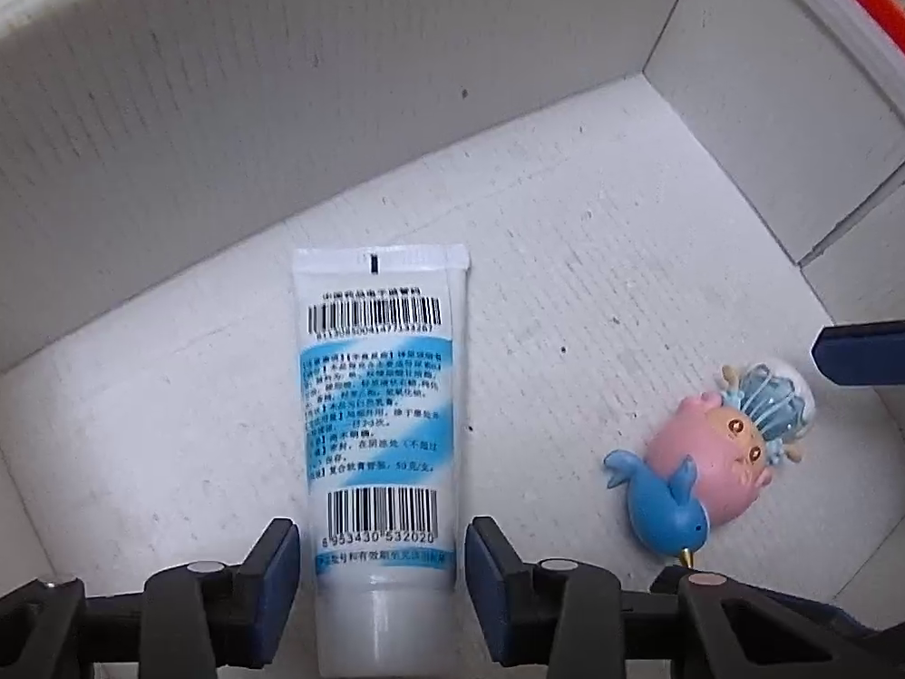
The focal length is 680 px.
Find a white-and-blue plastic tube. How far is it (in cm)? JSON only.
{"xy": [382, 314], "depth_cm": 18.9}
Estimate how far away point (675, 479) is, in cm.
16.5
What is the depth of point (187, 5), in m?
0.123
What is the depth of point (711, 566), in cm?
18.6
